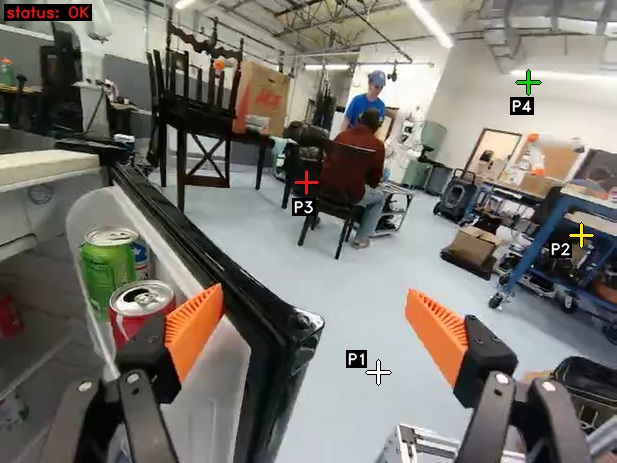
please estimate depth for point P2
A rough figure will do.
Somewhere near 2.8 m.

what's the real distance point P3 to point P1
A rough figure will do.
Estimated: 2.6 m.

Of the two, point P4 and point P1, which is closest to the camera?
point P1

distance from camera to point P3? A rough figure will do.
Around 3.2 m.

